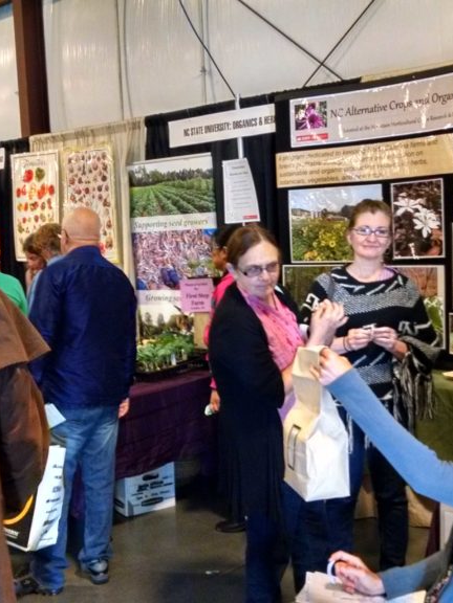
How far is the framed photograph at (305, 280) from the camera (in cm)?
401.6
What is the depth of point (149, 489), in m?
3.832
